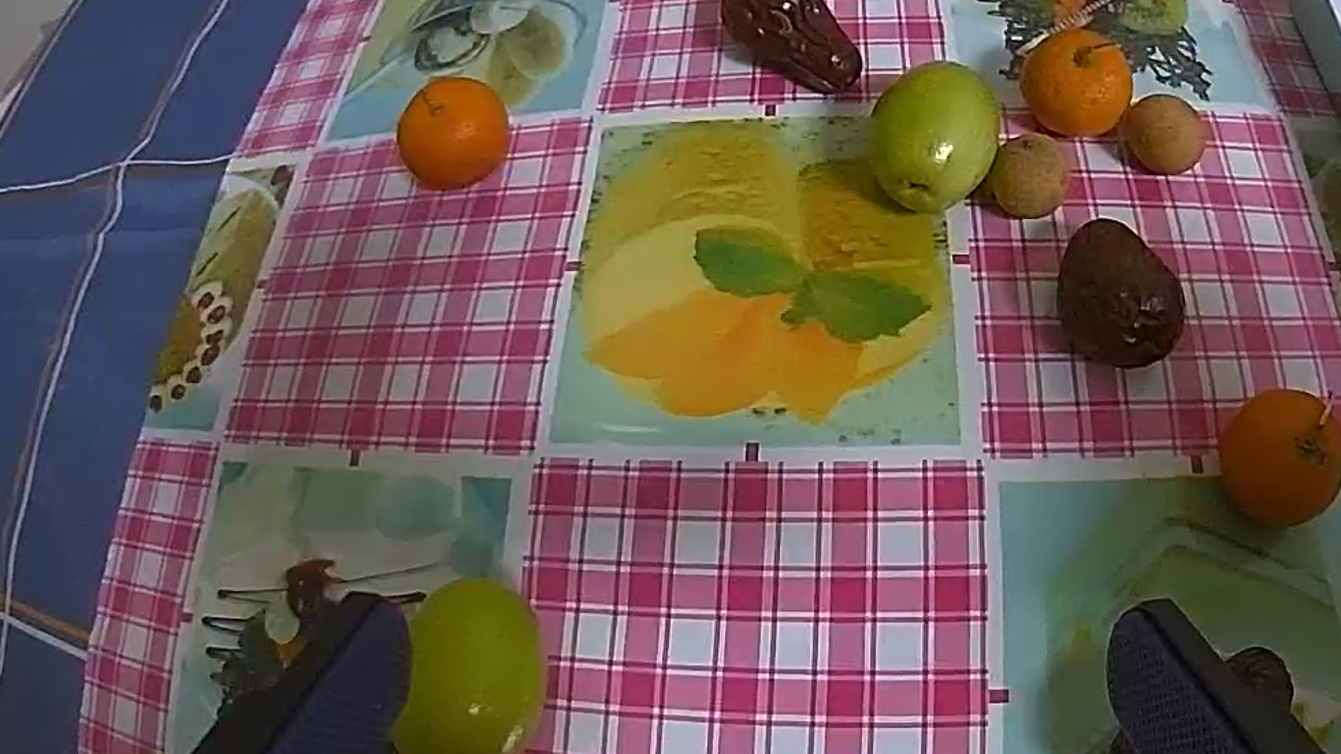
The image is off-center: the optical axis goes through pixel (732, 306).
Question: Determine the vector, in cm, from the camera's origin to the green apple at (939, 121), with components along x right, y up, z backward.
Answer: (5.2, 6.4, -22.4)

